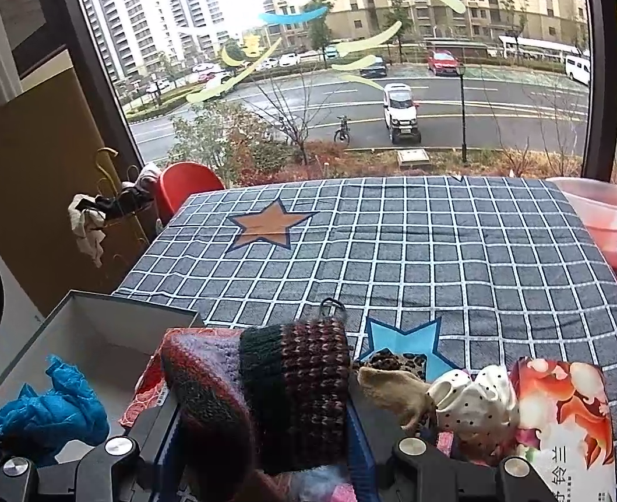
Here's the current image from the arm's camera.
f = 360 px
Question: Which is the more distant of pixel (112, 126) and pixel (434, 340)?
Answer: pixel (112, 126)

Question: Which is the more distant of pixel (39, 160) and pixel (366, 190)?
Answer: pixel (39, 160)

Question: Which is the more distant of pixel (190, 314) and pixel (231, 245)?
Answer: pixel (231, 245)

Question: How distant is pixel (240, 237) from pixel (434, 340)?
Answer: ~348 mm

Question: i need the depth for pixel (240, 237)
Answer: ~574 mm

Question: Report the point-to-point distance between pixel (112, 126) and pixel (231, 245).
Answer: ~966 mm

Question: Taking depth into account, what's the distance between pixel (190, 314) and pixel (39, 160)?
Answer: ~1152 mm

